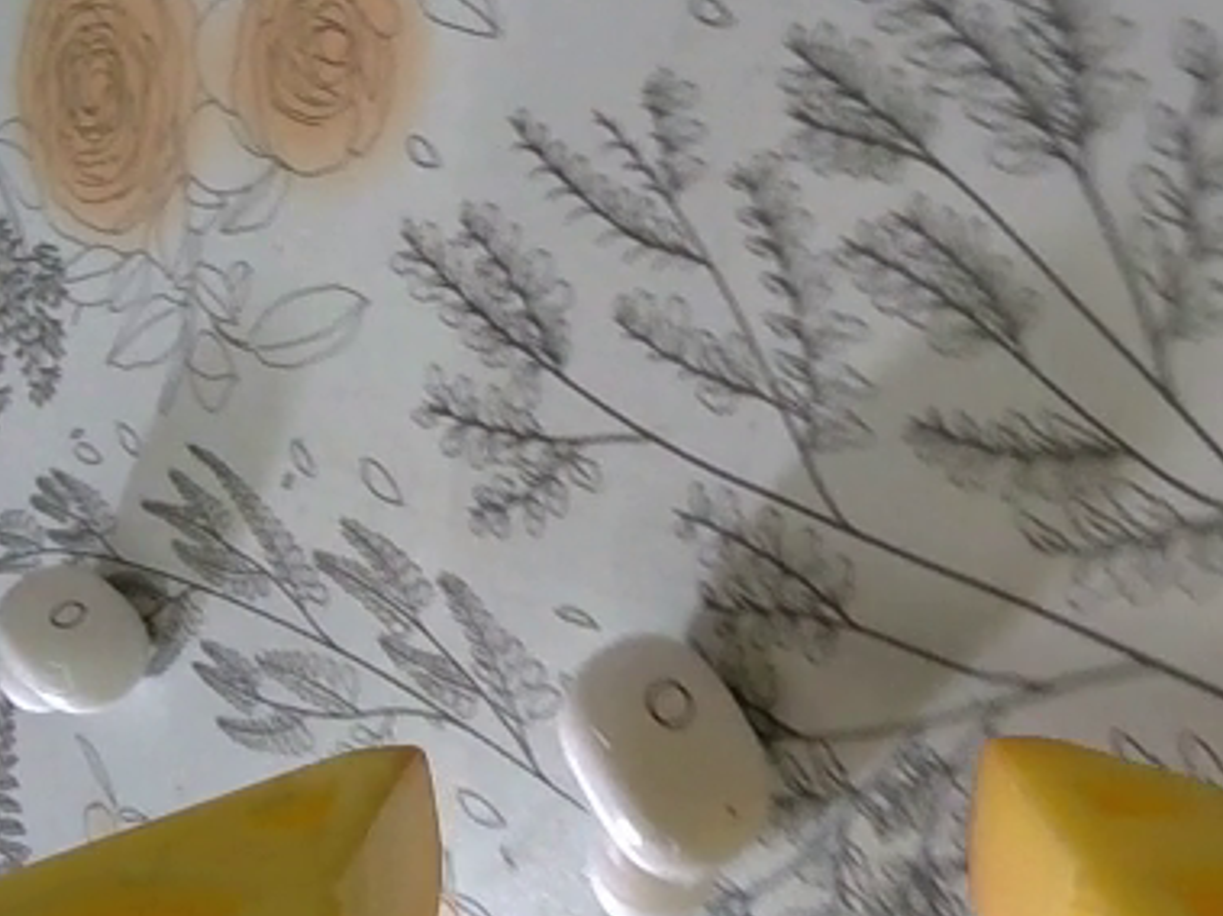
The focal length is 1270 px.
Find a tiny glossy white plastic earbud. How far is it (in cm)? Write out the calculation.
Pixel: (75, 640)
Edge pixels: (66, 565), (80, 709)
Span in pixels = sqrt((80 - 66)^2 + (709 - 565)^2) = 145 px
True span: about 1.9 cm
Depth = focal length * true span / span in pixels = 1270 * 1.9 / 145 = 16.6 cm
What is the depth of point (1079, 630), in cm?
9.9
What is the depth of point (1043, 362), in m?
0.099
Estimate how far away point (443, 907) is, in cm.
14.0
